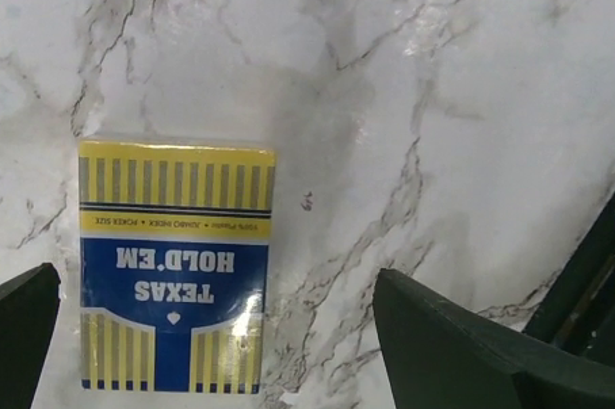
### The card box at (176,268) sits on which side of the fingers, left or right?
Left for the card box at (176,268).

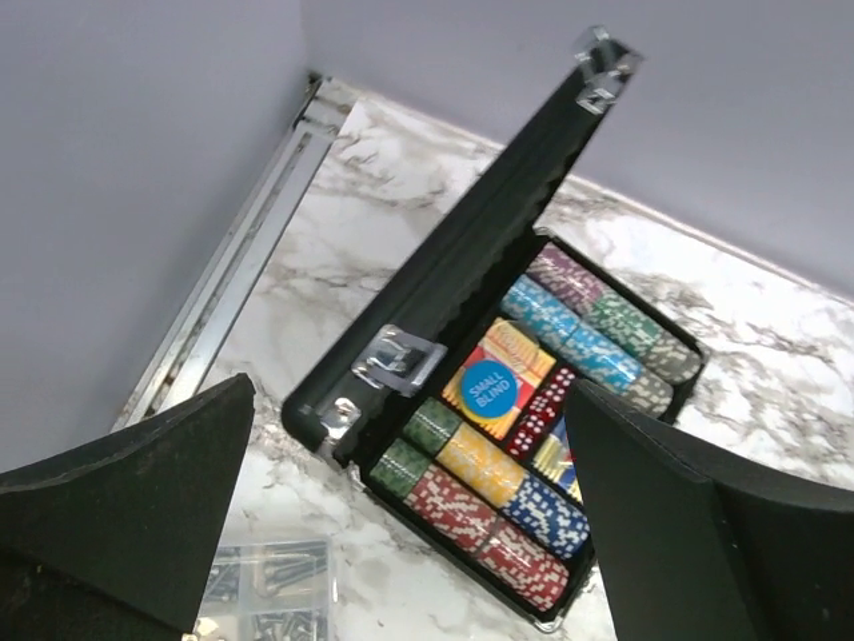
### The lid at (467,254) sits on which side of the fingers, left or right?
Right for the lid at (467,254).

